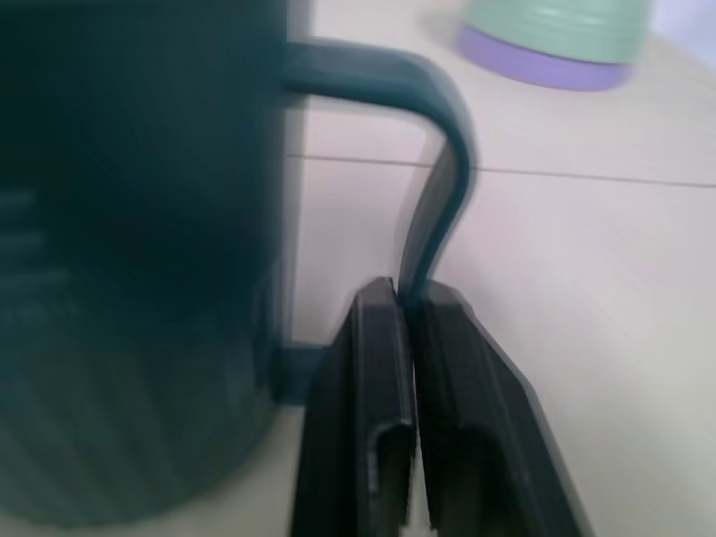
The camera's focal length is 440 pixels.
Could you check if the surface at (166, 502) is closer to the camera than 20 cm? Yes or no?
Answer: yes
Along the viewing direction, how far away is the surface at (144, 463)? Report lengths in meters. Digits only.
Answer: 0.081
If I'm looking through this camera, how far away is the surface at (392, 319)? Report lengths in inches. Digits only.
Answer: 2.7
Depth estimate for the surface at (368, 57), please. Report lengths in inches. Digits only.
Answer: 2.5
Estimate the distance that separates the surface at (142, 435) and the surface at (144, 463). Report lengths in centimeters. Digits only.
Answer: 0.9
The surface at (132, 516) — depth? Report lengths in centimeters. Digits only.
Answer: 9.0
